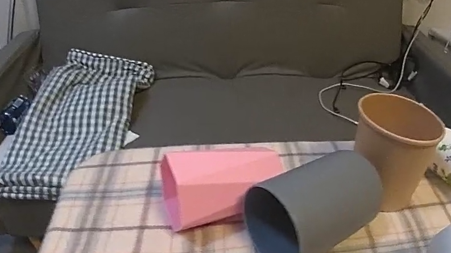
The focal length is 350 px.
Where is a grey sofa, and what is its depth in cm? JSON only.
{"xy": [218, 26], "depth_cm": 95.7}
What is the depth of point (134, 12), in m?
0.94
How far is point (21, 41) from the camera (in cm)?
96.7
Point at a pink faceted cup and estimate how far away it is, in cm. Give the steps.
Location: (218, 190)
Opposite edges: (220, 148), (225, 219)
Apparent size = sqrt((225 - 220)**2 + (219 - 148)**2) = 71 px
Real size ~ 5.9 cm
Depth = focal length * real size / apparent size = 350 * 5.9 / 71 = 29.1 cm
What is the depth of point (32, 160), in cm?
70.8
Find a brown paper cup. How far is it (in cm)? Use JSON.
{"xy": [397, 152], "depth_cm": 25.8}
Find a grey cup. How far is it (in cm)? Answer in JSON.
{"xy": [312, 216], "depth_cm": 22.6}
